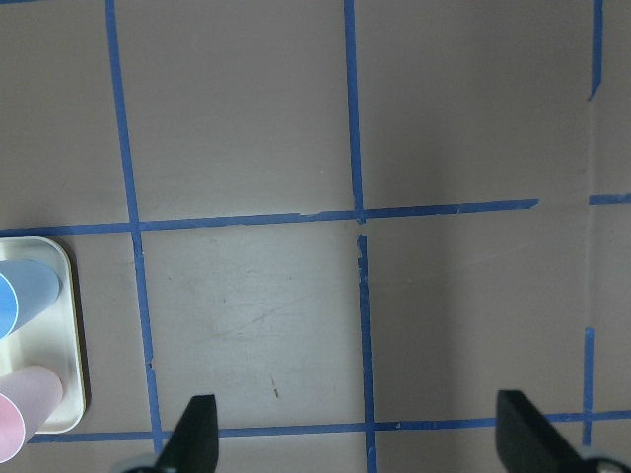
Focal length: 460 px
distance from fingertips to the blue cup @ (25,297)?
Approximately 15.5 in
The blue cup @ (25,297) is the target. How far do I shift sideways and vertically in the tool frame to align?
11.4 in to the left; 1.1 in down
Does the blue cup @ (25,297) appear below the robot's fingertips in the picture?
No
